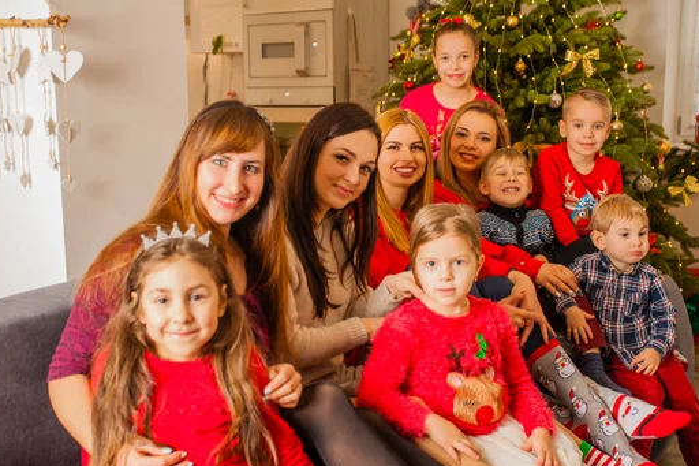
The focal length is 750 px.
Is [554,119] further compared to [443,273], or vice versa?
[554,119]

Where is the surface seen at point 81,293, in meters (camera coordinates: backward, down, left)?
(-1.36, 0.11, 0.49)

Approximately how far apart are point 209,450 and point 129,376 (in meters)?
0.18

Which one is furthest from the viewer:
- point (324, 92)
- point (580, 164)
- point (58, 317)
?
point (324, 92)

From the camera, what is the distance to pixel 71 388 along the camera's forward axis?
4.44 feet

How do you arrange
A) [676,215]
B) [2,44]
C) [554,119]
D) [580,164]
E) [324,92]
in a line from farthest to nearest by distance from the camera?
1. [324,92]
2. [676,215]
3. [554,119]
4. [580,164]
5. [2,44]

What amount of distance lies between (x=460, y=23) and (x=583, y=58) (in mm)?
622

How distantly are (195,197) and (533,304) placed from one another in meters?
1.14

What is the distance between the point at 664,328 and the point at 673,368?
125 mm

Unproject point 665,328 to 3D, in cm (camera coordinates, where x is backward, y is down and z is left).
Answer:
(-231, 29, -97)

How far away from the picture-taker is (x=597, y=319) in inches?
94.4

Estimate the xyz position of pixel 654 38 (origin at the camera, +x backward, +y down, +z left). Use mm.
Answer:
(-4148, -1068, -1680)

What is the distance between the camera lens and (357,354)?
2050 millimetres

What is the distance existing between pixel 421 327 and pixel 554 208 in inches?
54.7

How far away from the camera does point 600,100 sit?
2802mm

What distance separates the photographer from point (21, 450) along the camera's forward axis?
58.2 inches

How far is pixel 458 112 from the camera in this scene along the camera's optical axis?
8.90 ft

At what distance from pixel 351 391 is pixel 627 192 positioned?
6.88 ft

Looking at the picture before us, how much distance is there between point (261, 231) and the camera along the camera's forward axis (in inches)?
64.7

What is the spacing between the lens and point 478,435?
1620 millimetres

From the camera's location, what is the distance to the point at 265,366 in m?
1.42

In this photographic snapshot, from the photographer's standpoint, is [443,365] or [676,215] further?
[676,215]

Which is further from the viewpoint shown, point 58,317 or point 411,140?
point 411,140
